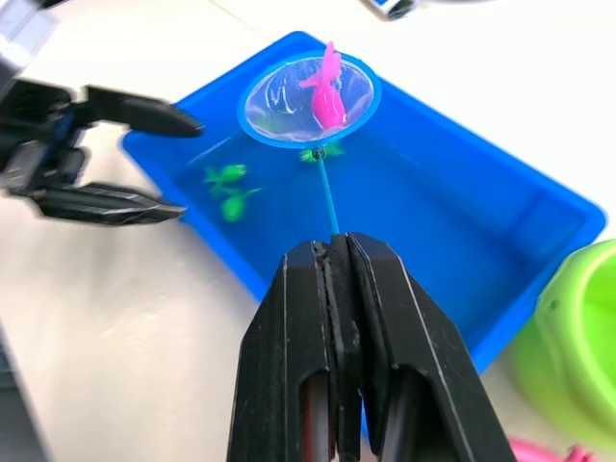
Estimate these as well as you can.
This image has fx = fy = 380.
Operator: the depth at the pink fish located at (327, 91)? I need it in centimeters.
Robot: About 19.4 cm
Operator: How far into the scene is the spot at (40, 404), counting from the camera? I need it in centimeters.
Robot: About 28.2 cm
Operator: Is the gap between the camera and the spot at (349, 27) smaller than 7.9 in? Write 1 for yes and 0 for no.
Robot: 0
